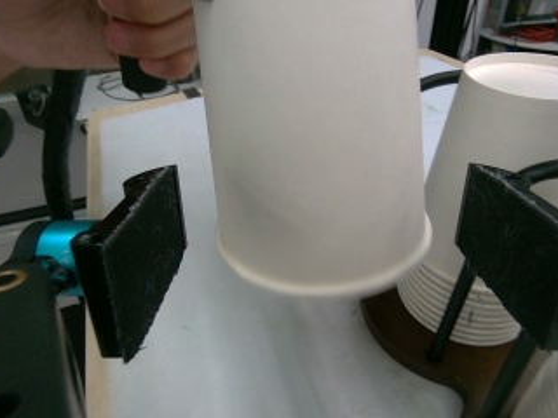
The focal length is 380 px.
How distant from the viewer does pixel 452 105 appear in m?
0.160

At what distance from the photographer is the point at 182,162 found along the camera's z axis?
0.389 metres

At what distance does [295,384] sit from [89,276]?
15.7cm

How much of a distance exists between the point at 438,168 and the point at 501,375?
0.089 meters

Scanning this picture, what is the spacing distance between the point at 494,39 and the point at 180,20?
10.074 feet

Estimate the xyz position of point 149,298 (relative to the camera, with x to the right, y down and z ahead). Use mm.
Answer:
(-29, 20, 86)

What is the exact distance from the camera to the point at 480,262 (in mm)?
96

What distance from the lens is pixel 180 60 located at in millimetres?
187

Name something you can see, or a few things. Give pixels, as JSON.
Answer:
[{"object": "held paper cup", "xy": [314, 148]}]

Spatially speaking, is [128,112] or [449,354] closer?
[449,354]

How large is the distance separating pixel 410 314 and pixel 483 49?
3.112 m

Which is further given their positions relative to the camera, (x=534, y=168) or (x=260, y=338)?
(x=260, y=338)

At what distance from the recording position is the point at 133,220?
8.1 cm

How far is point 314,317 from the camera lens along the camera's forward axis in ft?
0.757

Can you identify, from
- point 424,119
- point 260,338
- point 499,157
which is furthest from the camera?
point 424,119

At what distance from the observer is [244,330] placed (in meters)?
0.228

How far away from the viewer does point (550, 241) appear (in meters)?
0.072

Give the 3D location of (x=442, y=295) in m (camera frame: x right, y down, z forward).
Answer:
(0.082, 0.044, 0.188)
